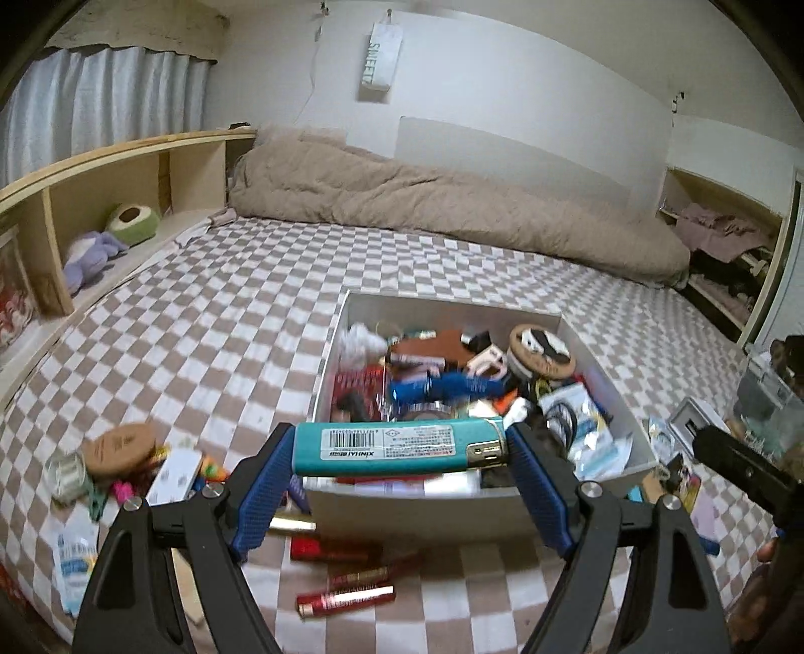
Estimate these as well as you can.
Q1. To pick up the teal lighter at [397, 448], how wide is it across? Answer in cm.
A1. About 2.0 centimeters

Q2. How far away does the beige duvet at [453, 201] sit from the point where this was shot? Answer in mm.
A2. About 942 millimeters

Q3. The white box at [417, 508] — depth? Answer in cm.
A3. About 18.2 centimeters

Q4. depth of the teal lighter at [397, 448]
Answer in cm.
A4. About 10.5 centimeters

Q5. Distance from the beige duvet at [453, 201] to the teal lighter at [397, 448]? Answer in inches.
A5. About 39.3 inches

